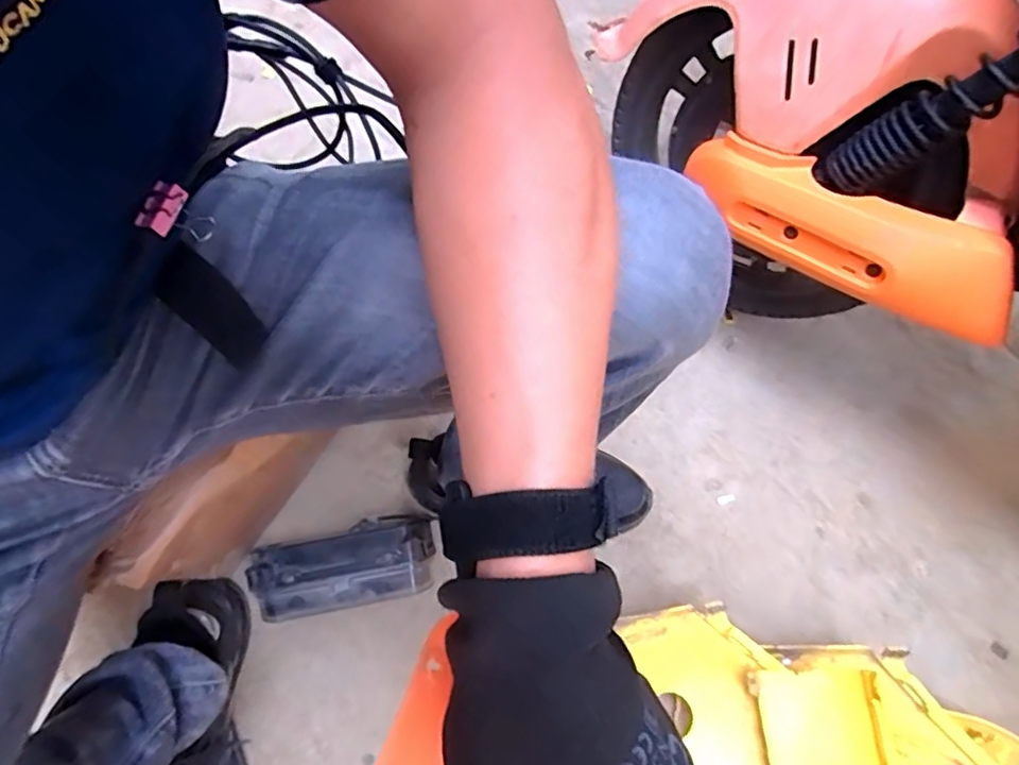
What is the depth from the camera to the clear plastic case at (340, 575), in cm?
64.9
